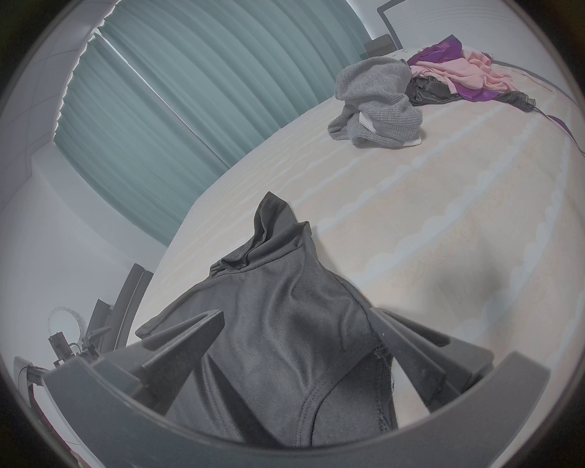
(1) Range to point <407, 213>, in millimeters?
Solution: Maybe 123 mm.
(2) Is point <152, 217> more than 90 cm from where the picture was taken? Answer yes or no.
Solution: yes
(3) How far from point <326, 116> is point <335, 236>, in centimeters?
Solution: Approximately 53.5 cm.
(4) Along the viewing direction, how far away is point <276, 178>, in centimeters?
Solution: Roughly 35.2 cm from the viewpoint.
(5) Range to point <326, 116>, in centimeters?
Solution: Depth: 47.8 cm.
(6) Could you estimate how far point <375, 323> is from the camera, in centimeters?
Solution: Point <375, 323> sits about 7.9 cm away.
